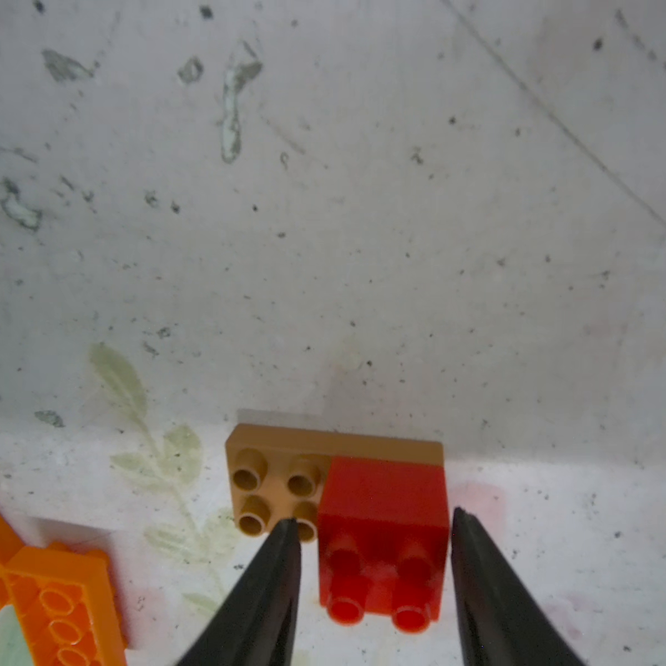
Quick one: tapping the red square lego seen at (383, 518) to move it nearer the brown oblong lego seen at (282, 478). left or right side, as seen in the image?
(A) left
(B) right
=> B
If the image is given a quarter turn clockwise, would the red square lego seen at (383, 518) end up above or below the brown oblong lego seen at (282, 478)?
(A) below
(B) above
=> A
